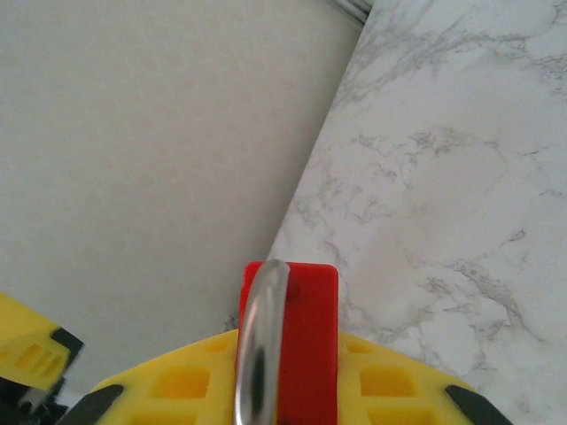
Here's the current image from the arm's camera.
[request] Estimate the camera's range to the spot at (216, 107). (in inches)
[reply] 27.3 inches
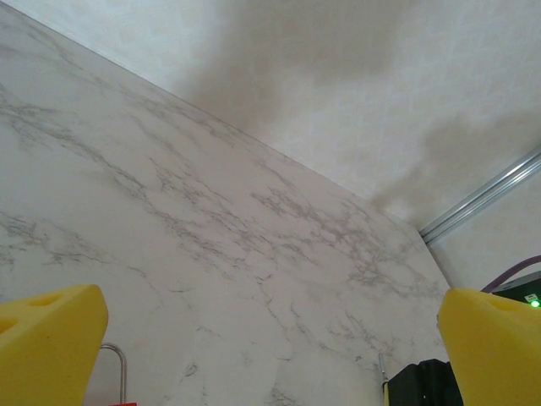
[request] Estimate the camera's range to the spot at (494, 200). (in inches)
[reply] 31.3 inches
